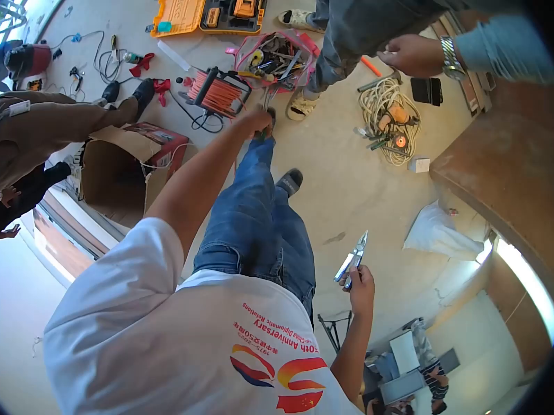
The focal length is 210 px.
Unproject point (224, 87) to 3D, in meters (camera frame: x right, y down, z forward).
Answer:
(-0.196, -0.470, 0.722)

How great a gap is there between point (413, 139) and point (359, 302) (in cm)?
114.3

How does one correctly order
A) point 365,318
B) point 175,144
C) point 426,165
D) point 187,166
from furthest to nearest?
point 426,165 > point 175,144 > point 365,318 > point 187,166

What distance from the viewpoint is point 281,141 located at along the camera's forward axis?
110.1 cm

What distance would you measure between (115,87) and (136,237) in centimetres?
124.7

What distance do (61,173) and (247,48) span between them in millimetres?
1536

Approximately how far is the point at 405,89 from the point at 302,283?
1236mm

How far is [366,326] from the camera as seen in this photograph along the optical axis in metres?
0.398

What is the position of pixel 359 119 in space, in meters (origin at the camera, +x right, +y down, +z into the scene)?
(0.468, -0.483, 1.060)

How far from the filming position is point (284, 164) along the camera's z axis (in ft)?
3.887

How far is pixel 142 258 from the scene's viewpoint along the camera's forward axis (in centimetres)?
18.1

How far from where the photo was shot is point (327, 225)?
4.692 feet

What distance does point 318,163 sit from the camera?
47.14 inches

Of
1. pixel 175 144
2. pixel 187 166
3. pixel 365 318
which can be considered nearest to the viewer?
pixel 187 166

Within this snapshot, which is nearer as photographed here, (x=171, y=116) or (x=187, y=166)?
(x=187, y=166)

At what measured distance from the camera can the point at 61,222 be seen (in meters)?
1.106

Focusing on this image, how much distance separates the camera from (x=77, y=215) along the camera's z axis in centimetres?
109.3

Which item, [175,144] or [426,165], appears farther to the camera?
[426,165]

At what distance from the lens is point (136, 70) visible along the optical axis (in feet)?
2.659

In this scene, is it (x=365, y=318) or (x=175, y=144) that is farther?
(x=175, y=144)

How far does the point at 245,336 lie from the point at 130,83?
1338mm

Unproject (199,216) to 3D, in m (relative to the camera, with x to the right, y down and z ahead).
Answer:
(-0.122, 0.014, 0.323)

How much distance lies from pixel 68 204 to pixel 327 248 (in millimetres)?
2066
